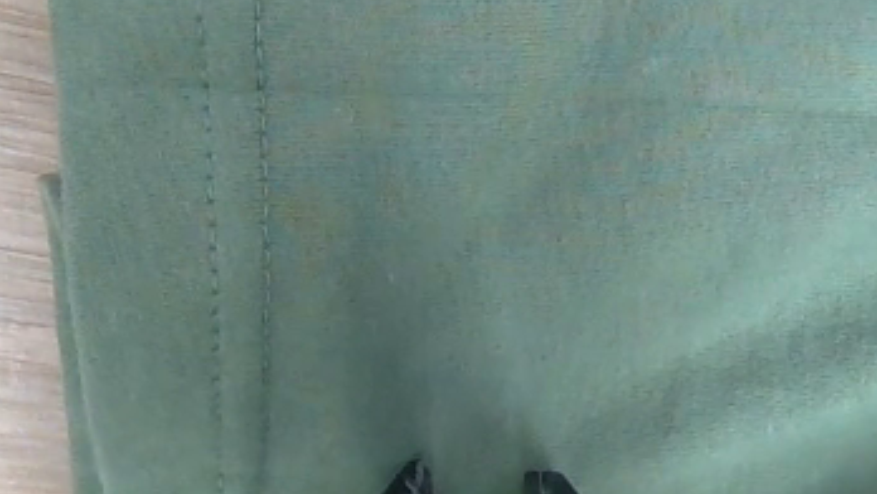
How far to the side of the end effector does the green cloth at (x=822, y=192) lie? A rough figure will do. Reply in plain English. 0.05 m right, more or less.
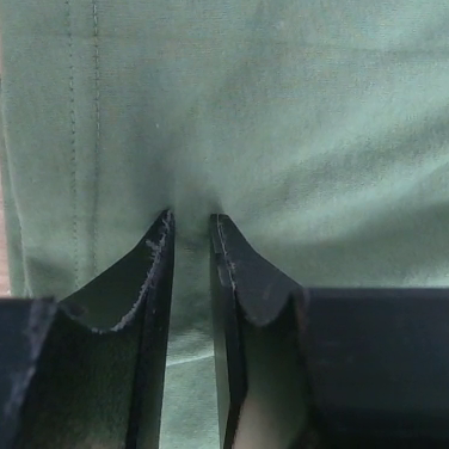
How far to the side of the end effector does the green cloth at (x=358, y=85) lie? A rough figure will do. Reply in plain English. 0.05 m right, more or less.
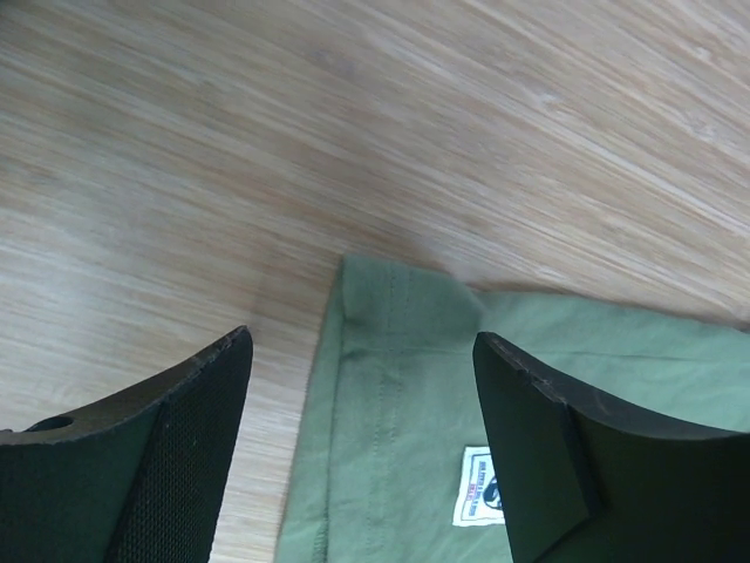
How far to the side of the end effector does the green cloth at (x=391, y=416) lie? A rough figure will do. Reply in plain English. 0.01 m right, more or less.
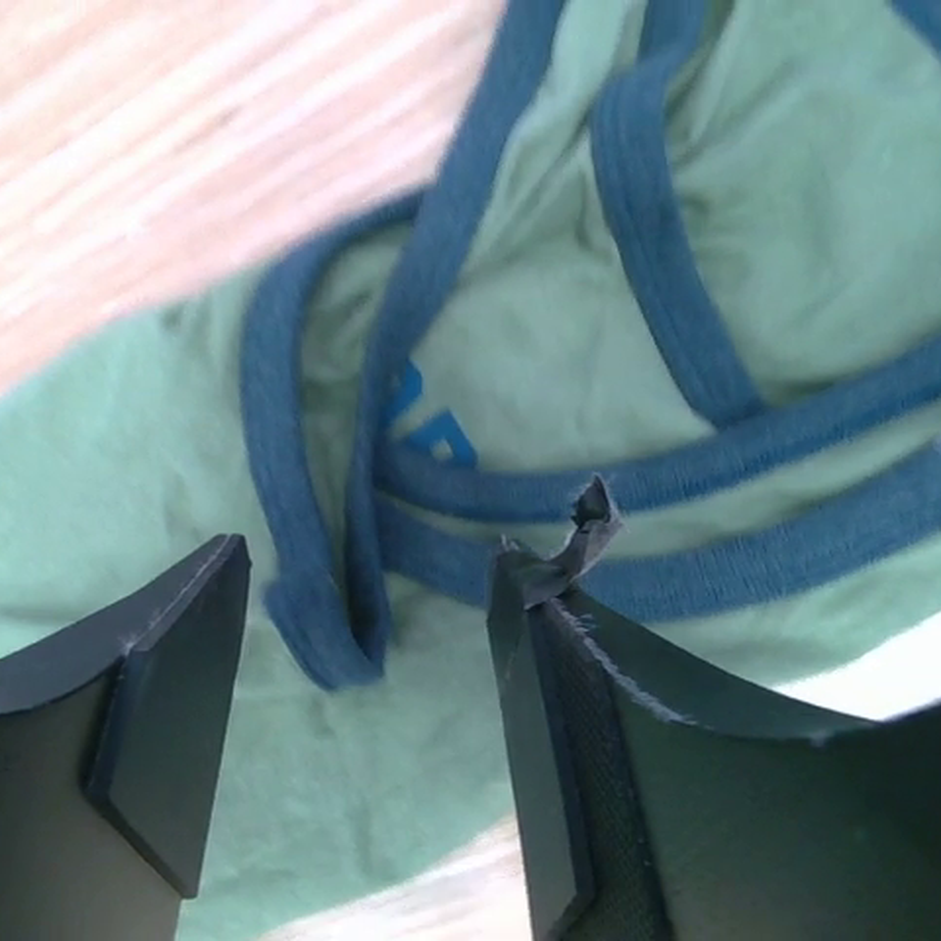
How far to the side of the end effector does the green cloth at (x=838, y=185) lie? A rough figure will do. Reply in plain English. 0.12 m right, more or less.
